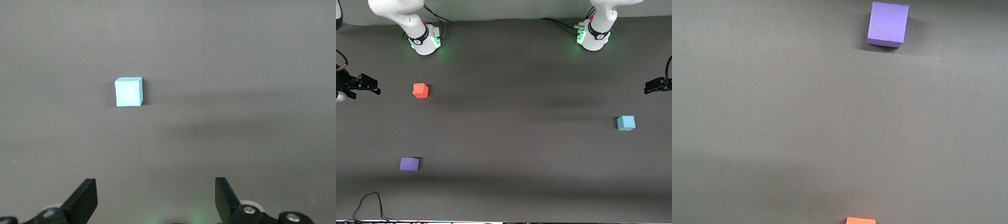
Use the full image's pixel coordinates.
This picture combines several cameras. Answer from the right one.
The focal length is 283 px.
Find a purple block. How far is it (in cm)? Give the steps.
Location: (889, 24)
Opposite edges: (884, 47), (890, 4)
Apparent size = sqrt((890 - 884)^2 + (47 - 4)^2) = 43 px
Real size ≈ 7.1 cm
Distance = focal length * real size / apparent size = 283 * 7.1 / 43 = 46.7 cm
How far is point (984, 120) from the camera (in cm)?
54.1
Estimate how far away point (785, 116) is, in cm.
57.2
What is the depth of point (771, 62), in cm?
55.5
